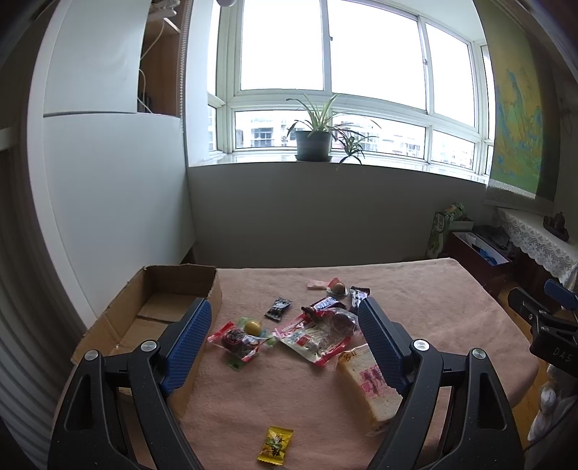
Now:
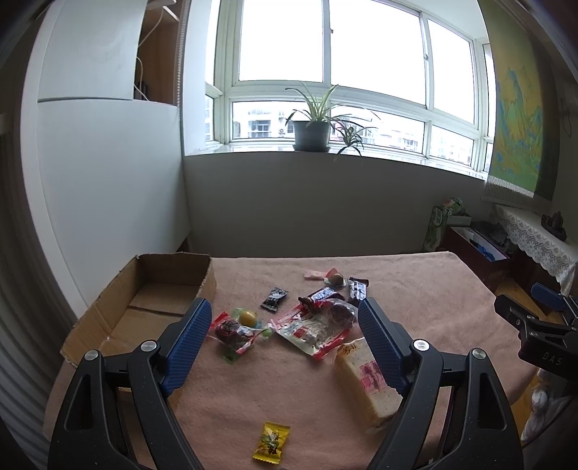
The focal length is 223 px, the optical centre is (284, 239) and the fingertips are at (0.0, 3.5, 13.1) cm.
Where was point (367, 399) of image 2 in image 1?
[367, 404]
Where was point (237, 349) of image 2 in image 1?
[243, 357]
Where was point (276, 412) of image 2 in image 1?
[281, 417]
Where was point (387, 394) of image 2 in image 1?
[386, 399]
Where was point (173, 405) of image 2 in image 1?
[180, 409]
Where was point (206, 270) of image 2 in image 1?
[212, 282]
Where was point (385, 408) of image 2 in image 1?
[384, 412]
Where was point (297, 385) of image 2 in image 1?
[301, 390]
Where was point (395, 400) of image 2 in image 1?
[394, 403]
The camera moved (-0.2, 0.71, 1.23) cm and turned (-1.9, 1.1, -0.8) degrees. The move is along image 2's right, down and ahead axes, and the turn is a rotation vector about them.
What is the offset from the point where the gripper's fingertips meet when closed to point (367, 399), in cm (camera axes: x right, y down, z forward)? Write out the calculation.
Match in image 1: (367, 404)
Lens distortion: too large to triangulate
Depth by eye ≈ 17.3 cm
Right of the camera ≈ 8.5 cm
Down from the camera ≈ 16.4 cm
Offset = (right, down, depth) - fingertips = (8.5, 16.4, 17.3) - (0.0, 3.5, 13.1) = (8.5, 12.9, 4.2) cm
Is that point where the fingertips would close? no
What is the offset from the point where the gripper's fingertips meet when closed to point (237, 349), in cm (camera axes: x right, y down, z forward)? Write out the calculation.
Match in image 1: (243, 357)
Lens distortion: too large to triangulate
Depth by eye ≈ 24.8 cm
Right of the camera ≈ -5.8 cm
Down from the camera ≈ 13.6 cm
Offset = (right, down, depth) - fingertips = (-5.8, 13.6, 24.8) - (0.0, 3.5, 13.1) = (-5.8, 10.1, 11.7) cm
Is that point where the fingertips would close? no
